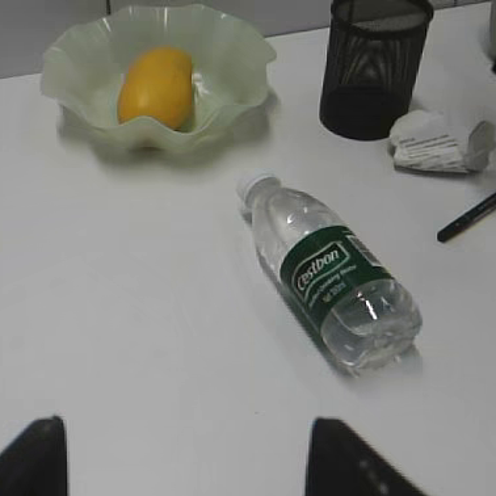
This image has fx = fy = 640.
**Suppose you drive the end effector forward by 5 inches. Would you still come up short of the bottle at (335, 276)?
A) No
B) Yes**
B)

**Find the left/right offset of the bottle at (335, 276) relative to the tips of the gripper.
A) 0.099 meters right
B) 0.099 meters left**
A)

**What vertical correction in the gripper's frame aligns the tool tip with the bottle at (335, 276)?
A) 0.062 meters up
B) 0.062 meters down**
B)

